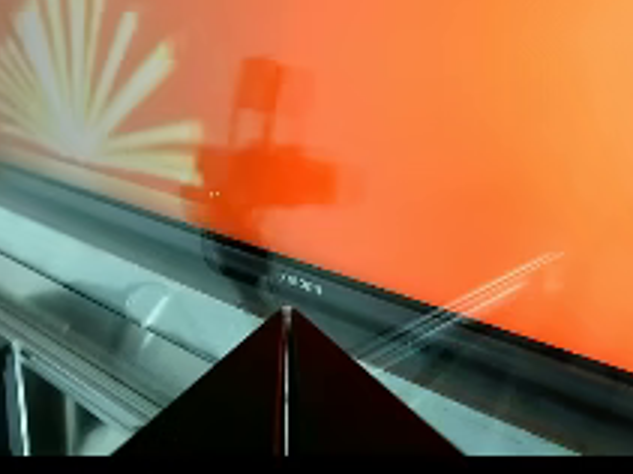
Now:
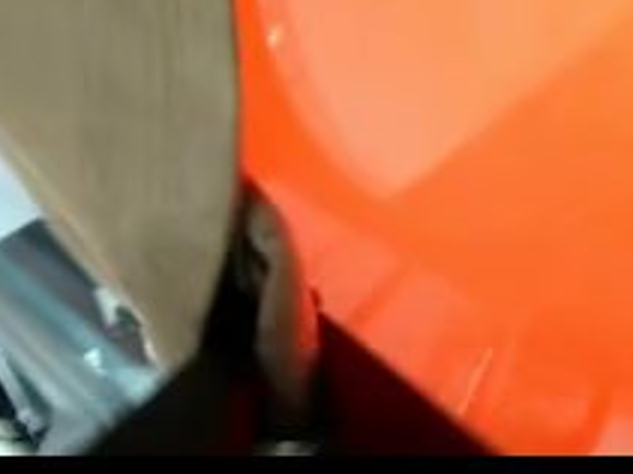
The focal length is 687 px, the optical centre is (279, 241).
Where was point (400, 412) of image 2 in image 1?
on the gripper
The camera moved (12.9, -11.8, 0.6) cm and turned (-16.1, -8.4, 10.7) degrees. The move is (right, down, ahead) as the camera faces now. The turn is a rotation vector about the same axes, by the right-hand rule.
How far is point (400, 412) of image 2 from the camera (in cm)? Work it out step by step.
In image 1: it moves with the camera, so can't triangulate
Depth ≈ 14.1 cm
